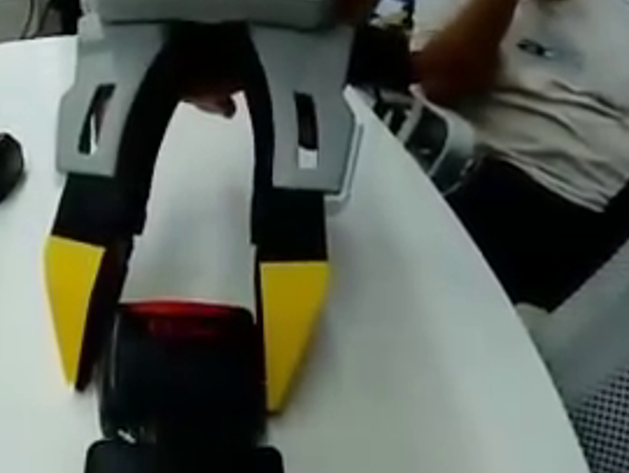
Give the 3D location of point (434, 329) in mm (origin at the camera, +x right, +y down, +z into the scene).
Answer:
(55, 38, 217)

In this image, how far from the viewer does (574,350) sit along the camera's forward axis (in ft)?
0.771

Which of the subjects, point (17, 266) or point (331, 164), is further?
point (17, 266)

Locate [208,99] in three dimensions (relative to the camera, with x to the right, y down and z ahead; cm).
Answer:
(-4.0, -6.0, 20.4)

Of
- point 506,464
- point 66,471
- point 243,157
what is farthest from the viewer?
point 243,157

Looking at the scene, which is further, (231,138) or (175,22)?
(231,138)

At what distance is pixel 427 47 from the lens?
0.934 metres

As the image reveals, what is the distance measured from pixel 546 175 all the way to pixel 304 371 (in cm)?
83.0

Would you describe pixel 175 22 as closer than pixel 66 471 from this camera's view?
No

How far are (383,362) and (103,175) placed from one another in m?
0.124

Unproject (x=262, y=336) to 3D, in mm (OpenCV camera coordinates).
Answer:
(-16, 31, 152)

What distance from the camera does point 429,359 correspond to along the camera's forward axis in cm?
20.0

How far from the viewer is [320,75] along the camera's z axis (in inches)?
6.36

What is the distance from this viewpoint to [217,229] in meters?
0.235

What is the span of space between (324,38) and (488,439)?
15.5 centimetres

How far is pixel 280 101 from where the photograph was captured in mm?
160

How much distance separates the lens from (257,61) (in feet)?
0.552

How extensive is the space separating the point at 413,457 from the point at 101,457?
107 millimetres

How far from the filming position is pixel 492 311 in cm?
24.3

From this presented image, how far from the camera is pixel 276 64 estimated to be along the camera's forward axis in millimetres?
161

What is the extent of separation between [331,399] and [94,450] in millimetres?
90

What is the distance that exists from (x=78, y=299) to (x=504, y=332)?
0.194 metres

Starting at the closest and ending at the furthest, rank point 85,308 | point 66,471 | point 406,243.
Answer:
point 66,471 → point 85,308 → point 406,243
